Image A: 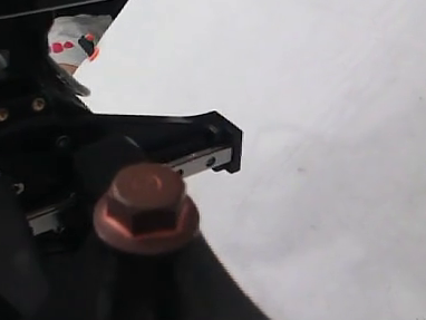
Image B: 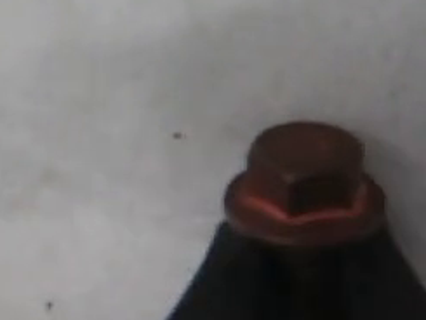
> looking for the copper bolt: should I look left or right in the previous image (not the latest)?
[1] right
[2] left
[2] left
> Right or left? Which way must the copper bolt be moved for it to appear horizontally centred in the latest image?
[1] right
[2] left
[2] left
